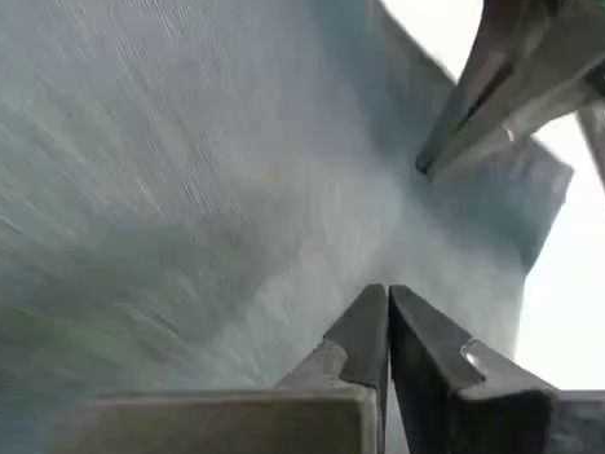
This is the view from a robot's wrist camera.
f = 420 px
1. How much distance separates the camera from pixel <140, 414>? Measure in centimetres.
About 3.7 cm
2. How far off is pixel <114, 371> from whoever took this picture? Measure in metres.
About 0.146 m
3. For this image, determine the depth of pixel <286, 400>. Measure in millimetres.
About 35 mm
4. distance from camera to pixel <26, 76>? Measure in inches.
About 5.8 in
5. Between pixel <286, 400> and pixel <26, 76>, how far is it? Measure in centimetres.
About 15.7 cm
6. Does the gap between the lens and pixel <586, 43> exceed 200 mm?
No
